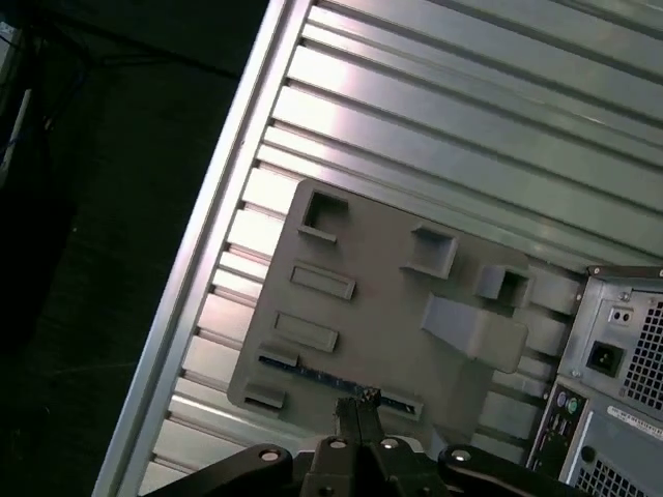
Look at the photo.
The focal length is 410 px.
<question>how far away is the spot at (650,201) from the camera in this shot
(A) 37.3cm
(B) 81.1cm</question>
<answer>(A) 37.3cm</answer>
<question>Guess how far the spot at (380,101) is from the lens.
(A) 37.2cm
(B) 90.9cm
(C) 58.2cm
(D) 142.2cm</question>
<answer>(A) 37.2cm</answer>
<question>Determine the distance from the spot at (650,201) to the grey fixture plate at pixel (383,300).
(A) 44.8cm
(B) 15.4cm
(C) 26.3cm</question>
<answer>(C) 26.3cm</answer>
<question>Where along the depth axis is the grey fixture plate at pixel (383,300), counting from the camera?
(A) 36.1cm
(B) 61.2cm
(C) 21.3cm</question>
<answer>(A) 36.1cm</answer>
